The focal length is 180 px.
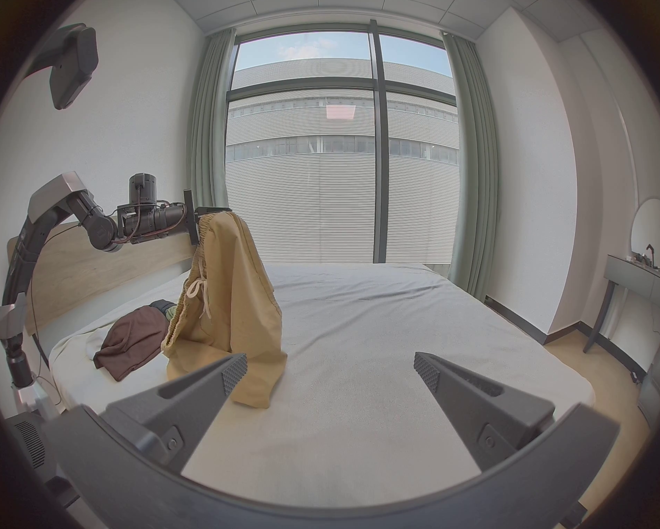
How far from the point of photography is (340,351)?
1.635 ft

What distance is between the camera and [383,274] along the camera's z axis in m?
1.177

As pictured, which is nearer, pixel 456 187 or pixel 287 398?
pixel 287 398

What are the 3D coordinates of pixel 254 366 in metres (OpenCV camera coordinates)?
(-0.161, 0.216, 0.332)

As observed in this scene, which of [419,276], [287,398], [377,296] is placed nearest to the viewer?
[287,398]

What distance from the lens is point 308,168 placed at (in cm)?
141.0

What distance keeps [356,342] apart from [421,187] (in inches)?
55.13

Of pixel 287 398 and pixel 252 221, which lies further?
pixel 252 221

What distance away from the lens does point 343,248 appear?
1587 mm

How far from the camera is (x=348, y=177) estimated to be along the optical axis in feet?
4.722

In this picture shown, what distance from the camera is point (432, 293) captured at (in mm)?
879

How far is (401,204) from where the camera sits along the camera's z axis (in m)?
1.398

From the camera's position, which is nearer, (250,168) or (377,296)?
(377,296)

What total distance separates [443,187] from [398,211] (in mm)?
490

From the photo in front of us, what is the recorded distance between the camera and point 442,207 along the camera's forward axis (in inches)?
54.64

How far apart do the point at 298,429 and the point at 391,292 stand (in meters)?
0.764

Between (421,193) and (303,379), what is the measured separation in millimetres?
1561

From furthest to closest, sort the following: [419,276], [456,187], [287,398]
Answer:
1. [456,187]
2. [419,276]
3. [287,398]

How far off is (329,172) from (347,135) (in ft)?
1.229

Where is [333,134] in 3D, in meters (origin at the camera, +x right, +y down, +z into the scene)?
(0.034, -1.109, 1.342)

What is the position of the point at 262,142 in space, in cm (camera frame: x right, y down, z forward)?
(-58.7, -106.0, 133.1)

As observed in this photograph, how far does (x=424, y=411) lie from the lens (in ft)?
0.932

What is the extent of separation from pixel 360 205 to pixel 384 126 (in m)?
0.707
